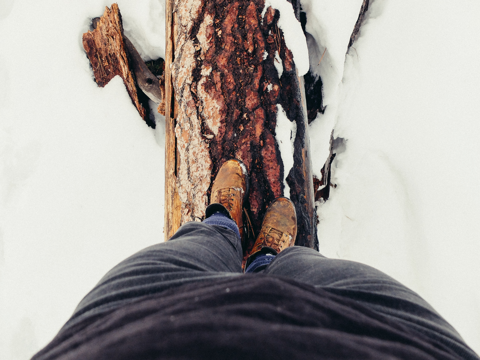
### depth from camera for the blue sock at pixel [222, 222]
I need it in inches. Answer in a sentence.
The blue sock at pixel [222, 222] is at a depth of 34.5 inches.

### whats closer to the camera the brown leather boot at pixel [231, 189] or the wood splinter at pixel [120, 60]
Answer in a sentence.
Out of the brown leather boot at pixel [231, 189] and the wood splinter at pixel [120, 60], closest to the camera is the brown leather boot.

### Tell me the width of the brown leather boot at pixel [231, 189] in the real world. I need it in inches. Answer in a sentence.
The true width of the brown leather boot at pixel [231, 189] is 4.2 inches.

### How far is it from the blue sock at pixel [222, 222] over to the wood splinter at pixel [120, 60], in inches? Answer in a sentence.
The segment joining the blue sock at pixel [222, 222] and the wood splinter at pixel [120, 60] has a length of 29.6 inches.

